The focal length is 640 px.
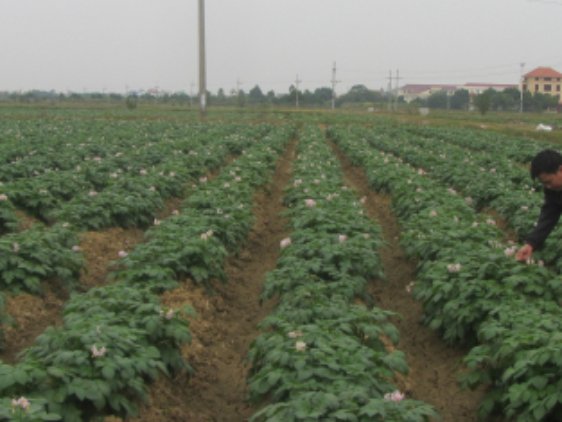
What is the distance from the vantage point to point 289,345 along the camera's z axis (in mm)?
4705

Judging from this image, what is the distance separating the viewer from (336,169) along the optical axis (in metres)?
16.4

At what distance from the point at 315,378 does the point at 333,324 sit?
899 millimetres

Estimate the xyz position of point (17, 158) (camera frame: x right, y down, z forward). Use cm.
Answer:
(-711, -141, 1716)

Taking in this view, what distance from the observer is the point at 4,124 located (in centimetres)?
3248

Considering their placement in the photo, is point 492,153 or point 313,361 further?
point 492,153

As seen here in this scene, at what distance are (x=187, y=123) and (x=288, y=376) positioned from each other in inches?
1424

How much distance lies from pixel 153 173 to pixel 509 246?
8.35 metres

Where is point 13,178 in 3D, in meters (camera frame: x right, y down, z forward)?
(-6.10, -0.75, 14.56)

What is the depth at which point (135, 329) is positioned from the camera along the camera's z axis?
4970 millimetres

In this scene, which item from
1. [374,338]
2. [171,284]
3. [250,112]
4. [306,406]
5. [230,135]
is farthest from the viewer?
[250,112]

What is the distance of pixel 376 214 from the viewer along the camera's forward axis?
14.1m

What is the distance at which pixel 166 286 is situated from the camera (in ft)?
20.9

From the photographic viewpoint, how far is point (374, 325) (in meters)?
5.32

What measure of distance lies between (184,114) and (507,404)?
5650cm

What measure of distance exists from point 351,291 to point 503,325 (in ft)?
4.94

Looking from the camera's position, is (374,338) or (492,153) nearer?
(374,338)

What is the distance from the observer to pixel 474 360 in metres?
5.07

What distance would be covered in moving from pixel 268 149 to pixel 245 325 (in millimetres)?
13870

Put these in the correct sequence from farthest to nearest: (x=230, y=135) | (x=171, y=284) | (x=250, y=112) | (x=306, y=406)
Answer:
(x=250, y=112) → (x=230, y=135) → (x=171, y=284) → (x=306, y=406)

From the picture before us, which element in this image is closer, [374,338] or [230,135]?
[374,338]

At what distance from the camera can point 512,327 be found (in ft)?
17.6

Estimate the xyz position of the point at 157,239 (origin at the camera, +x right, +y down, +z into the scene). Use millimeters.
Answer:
(-1532, 347, 7941)
